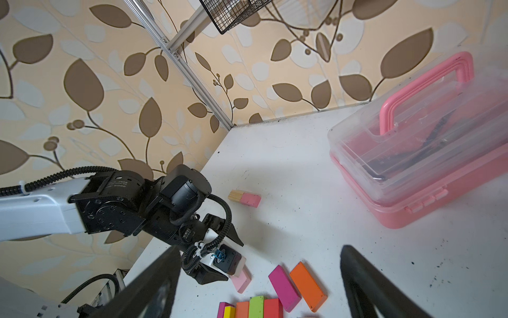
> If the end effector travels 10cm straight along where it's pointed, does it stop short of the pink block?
yes
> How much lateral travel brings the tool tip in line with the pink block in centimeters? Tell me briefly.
Probably 2.2cm to the left.
